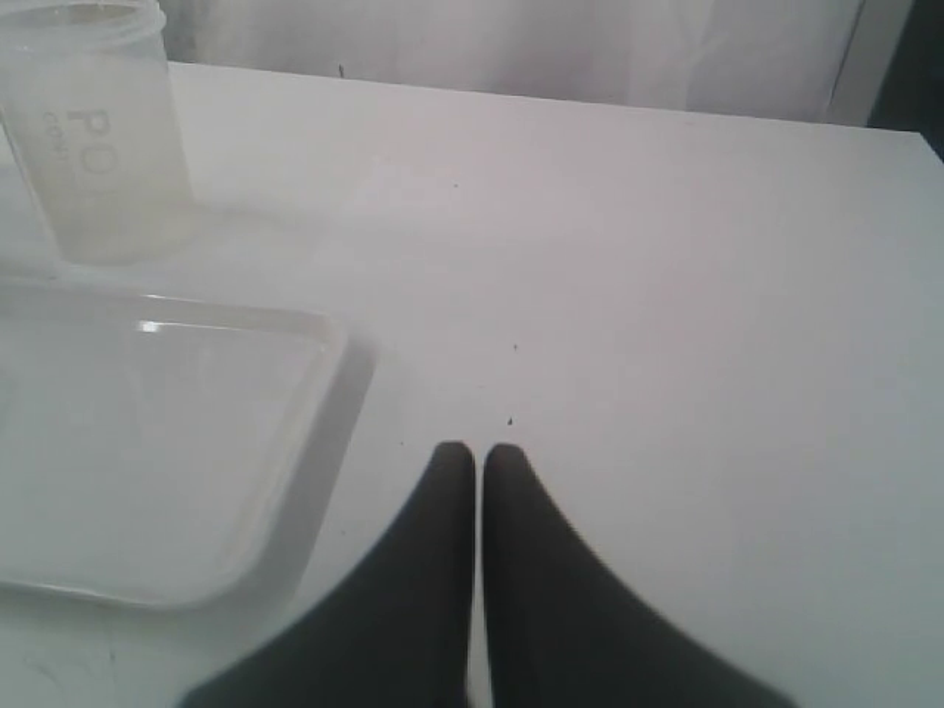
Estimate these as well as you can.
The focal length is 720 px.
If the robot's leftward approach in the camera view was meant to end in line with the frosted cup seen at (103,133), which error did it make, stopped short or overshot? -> stopped short
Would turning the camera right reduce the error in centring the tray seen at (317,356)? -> no
